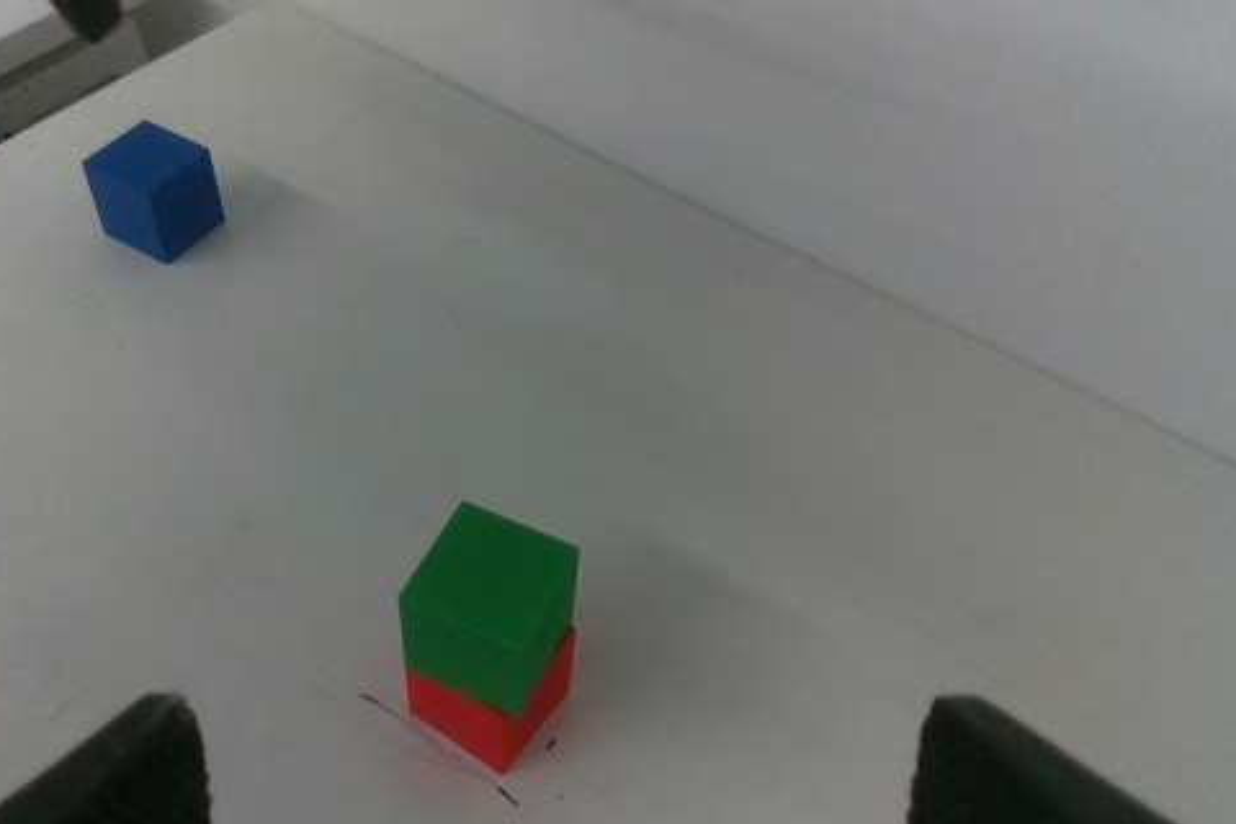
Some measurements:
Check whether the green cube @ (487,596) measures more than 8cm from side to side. No.
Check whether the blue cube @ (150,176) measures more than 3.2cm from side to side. Yes.
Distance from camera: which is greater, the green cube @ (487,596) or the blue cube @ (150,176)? The blue cube, by depth.
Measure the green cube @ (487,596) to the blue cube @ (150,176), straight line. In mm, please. Around 359mm, point to point.
